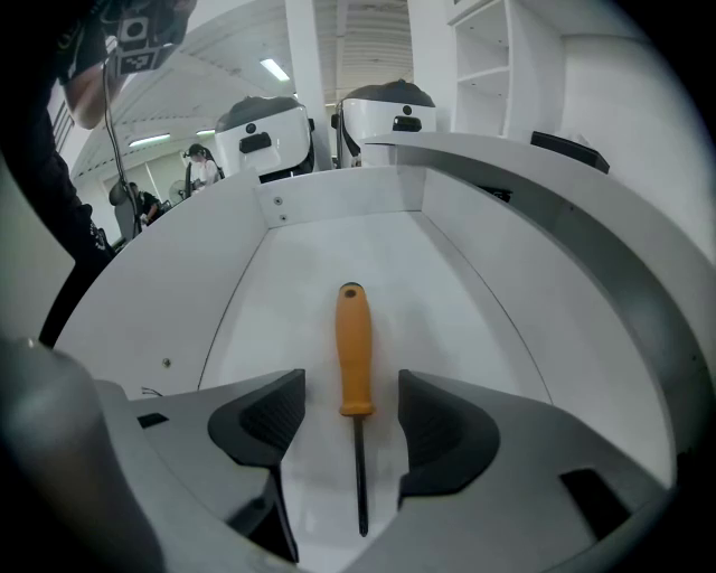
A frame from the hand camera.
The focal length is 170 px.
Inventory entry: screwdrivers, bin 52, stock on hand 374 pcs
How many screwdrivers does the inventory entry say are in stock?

374 pcs

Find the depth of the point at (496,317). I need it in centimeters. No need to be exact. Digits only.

13

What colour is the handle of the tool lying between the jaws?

The handle is orange.

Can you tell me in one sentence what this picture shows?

A gripper's two dark-tipped jaws are on either side of a screwdriver with an orange handle lying in a white drawer-like tray, with people and white machines in the room behind.

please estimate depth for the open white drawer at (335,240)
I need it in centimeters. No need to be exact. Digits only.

24

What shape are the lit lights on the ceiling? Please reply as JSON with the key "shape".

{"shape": "long and narrow, like a strip"}

